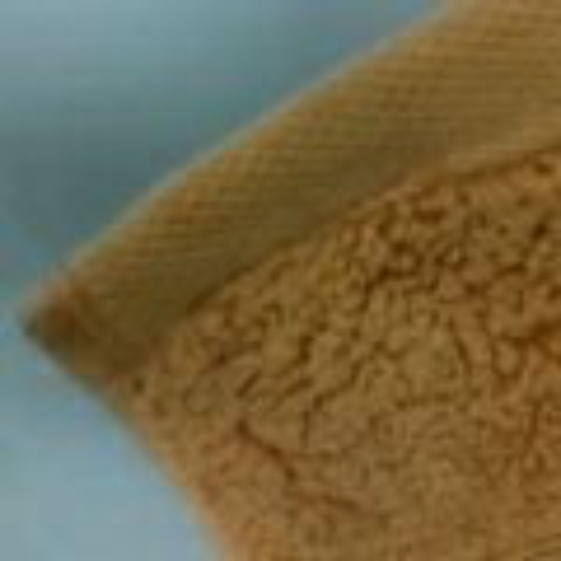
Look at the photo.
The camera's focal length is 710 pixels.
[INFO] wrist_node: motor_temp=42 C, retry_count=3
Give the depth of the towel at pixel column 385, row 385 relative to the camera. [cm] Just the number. 7.7
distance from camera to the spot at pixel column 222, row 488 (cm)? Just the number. 8.3
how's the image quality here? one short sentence The image is soft and low-resolution, with fine detail blurred.
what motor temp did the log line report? 42 C
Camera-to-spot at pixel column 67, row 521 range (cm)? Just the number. 9.3
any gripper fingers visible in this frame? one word No
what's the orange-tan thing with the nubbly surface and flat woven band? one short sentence It's the corner of a terry-cloth towel.
